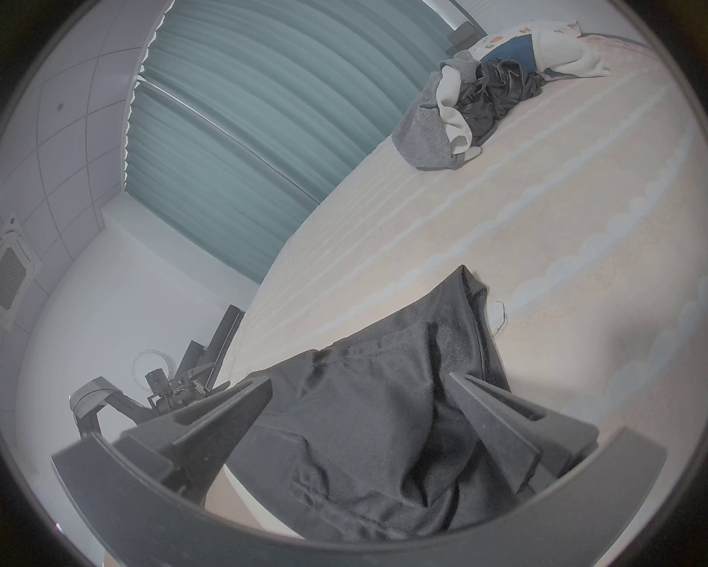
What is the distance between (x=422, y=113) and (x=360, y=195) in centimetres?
34.5

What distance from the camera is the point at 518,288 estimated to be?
0.344 feet

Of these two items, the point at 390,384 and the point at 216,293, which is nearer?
the point at 390,384

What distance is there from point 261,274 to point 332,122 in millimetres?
2021

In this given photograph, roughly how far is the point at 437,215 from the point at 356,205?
1.131 feet

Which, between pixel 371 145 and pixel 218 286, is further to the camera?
pixel 218 286

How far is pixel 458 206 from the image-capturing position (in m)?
0.193

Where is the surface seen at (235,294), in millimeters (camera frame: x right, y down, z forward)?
(-1585, 154, 2320)

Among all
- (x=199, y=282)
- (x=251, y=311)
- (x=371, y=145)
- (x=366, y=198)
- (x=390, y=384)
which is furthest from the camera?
(x=199, y=282)

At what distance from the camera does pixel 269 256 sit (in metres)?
2.215

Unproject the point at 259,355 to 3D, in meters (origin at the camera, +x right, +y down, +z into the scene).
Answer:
(-0.255, 0.194, 0.465)

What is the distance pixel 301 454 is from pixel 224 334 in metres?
2.438

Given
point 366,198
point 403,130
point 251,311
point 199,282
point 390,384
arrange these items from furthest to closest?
1. point 199,282
2. point 251,311
3. point 366,198
4. point 403,130
5. point 390,384

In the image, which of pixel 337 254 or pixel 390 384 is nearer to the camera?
pixel 390 384

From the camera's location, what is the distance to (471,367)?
103mm

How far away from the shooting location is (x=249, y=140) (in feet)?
4.074

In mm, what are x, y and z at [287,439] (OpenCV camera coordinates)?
(-81, 189, 186)

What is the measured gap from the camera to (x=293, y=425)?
0.634ft

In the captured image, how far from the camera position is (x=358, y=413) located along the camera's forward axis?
0.469 feet

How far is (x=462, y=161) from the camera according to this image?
0.220m

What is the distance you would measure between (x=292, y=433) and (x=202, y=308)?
2.621 meters

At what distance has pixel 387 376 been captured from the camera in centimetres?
13.6

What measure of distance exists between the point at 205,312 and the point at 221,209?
4.248ft
